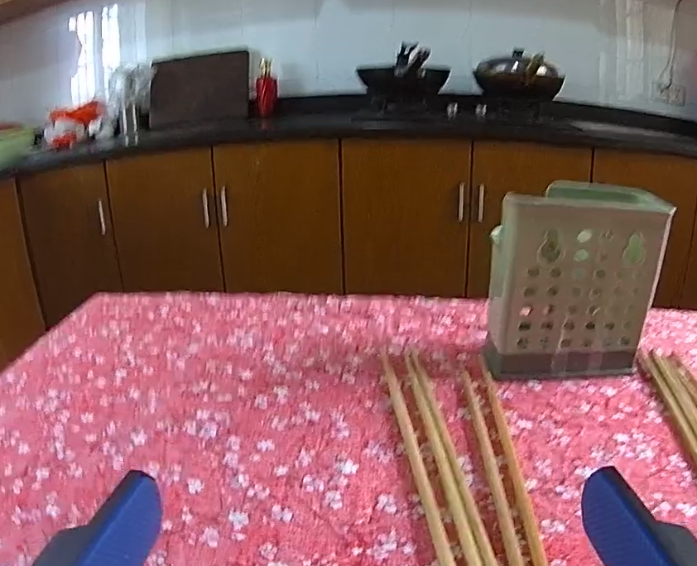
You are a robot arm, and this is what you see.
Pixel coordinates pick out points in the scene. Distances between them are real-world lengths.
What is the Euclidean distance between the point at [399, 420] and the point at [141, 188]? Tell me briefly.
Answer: Estimated: 1.4 m.
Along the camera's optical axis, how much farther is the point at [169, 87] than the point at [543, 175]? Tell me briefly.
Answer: Just about 0.5 m.
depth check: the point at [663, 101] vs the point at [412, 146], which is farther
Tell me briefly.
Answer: The point at [663, 101] is the more distant one.
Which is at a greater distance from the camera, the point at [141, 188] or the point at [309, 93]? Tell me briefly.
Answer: I'd go with the point at [309, 93].
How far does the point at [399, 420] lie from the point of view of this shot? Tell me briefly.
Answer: It's 0.3 m away.
